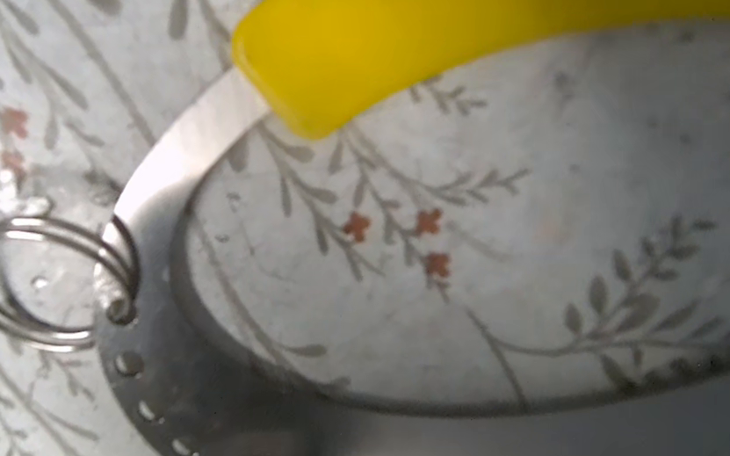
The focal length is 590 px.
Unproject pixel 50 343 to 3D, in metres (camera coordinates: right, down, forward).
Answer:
(-0.048, 0.016, 0.082)

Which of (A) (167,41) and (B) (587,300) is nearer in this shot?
(A) (167,41)

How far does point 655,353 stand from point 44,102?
0.316 ft

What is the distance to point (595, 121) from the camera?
0.284 feet

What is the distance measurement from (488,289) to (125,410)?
5.8 cm

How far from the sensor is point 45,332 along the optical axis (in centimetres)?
8.1

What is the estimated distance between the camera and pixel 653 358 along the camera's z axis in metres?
0.101

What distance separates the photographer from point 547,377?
0.324ft

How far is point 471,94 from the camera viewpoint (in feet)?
0.270

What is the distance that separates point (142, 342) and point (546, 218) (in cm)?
6.1

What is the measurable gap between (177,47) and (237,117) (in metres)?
0.011

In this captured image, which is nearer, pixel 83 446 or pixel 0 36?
pixel 0 36

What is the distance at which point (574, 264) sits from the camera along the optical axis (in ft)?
0.306

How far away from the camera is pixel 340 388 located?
0.093m

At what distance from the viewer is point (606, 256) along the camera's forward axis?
93mm

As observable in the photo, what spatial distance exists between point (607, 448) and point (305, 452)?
4.7 centimetres

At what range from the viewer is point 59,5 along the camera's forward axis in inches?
2.70

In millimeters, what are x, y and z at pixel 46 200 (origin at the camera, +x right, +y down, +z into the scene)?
(-45, -4, 76)

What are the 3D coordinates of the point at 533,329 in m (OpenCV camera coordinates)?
(0.024, 0.014, 0.095)

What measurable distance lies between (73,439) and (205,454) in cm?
2.2

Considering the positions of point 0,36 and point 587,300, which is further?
point 587,300
